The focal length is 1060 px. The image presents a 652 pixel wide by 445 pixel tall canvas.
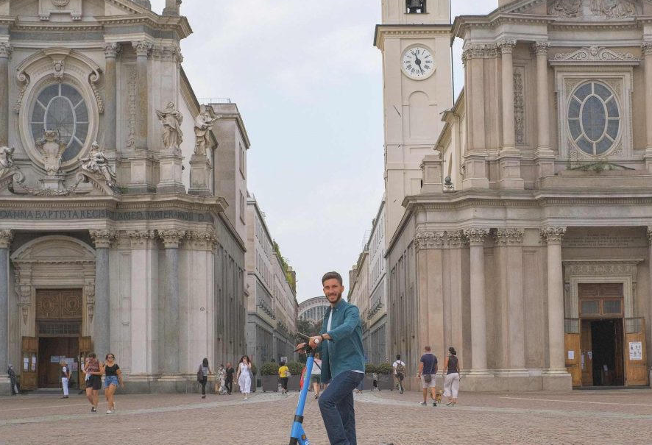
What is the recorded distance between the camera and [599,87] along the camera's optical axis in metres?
48.9

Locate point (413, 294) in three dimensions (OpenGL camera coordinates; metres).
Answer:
(4.67, -3.86, -56.49)

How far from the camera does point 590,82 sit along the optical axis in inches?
1923

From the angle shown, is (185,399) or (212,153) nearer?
(185,399)

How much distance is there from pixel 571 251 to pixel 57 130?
23932mm

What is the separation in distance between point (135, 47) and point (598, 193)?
21.3m

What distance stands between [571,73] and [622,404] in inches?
826

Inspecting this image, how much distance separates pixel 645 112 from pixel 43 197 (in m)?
27.1

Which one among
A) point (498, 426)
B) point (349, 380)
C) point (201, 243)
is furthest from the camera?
point (201, 243)

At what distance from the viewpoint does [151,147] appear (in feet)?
155

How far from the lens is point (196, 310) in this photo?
155 feet

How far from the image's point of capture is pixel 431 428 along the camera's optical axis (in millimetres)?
22000

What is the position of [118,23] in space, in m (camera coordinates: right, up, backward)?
(-9.16, 8.78, -46.99)

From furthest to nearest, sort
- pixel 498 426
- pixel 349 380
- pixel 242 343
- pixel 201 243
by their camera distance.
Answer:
pixel 242 343, pixel 201 243, pixel 498 426, pixel 349 380

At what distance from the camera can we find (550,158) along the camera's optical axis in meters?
47.4

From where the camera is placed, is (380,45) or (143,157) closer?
(143,157)

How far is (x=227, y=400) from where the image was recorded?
40916mm

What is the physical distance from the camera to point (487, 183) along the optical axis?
47459mm

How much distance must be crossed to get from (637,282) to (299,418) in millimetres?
39066

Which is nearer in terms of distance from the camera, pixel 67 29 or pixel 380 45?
pixel 67 29

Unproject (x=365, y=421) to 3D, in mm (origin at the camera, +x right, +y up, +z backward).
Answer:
(939, -4739, -25154)

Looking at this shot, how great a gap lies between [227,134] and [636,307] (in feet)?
110

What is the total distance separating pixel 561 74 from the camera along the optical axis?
159 ft
